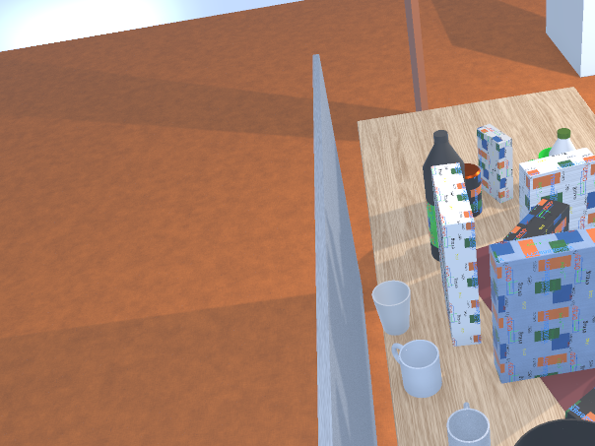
pixel (234, 263) z-depth (metres): 2.91
Euclidean distance pixel (234, 263) to pixel (450, 419) (metres): 1.86
closest between pixel (91, 418) and pixel (570, 218): pixel (570, 218)
range to pixel (548, 350) (metres): 1.22
farther target (pixel (450, 419), pixel (60, 352)): pixel (60, 352)
pixel (195, 366) z-depth (metres): 2.46
point-to-point distance pixel (60, 352)–pixel (548, 350) (metres): 1.97
pixel (195, 366)–pixel (570, 218) distance (metres): 1.44
